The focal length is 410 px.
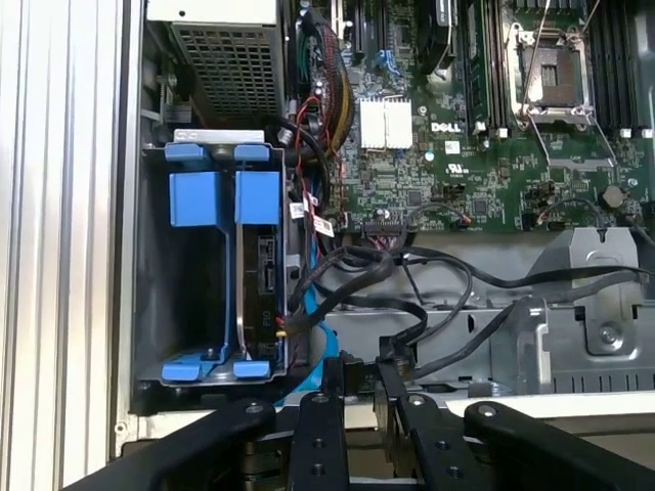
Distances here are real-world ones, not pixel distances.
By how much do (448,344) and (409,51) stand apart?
0.844 ft

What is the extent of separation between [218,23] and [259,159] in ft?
0.228

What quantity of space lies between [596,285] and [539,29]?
26.3 cm

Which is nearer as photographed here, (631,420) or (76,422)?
(631,420)

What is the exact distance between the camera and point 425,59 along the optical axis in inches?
12.61

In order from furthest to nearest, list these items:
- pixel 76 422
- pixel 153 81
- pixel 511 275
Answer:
pixel 511 275, pixel 76 422, pixel 153 81

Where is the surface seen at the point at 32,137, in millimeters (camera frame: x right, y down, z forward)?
(-247, -95, 336)

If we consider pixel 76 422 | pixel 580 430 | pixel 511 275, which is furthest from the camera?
pixel 511 275

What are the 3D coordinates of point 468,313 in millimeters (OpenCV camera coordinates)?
(92, 41, 263)

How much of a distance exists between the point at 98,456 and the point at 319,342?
0.227 meters

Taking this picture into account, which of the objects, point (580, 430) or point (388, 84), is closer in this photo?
point (580, 430)

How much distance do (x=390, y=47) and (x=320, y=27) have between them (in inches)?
3.94

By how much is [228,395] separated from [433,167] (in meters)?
0.255

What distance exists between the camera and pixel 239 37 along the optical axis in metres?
0.206

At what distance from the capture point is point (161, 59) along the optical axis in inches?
8.47

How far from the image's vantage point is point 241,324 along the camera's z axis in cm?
19.9

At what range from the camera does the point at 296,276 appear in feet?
0.821

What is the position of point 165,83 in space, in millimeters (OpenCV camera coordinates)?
(-87, -90, 217)

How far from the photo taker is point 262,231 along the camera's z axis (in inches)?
7.93

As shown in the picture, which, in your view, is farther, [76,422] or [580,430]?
[76,422]

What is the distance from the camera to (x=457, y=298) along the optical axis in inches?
13.87

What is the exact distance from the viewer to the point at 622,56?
0.374 meters

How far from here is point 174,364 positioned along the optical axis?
0.185 metres
